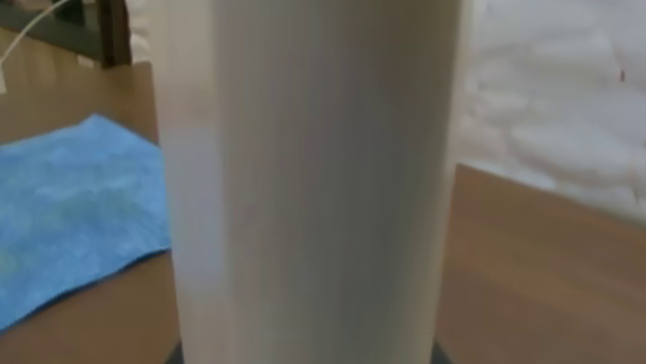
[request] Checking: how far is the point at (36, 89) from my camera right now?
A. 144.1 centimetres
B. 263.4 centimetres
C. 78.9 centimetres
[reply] C. 78.9 centimetres
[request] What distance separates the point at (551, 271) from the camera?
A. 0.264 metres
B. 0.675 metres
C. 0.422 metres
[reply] C. 0.422 metres
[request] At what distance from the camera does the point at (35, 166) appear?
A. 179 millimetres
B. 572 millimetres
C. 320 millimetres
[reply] B. 572 millimetres
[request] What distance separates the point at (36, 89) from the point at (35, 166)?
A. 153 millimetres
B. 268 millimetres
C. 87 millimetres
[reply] B. 268 millimetres
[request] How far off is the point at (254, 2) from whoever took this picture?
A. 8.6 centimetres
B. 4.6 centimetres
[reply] B. 4.6 centimetres
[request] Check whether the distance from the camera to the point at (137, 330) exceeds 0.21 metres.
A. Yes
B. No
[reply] A. Yes
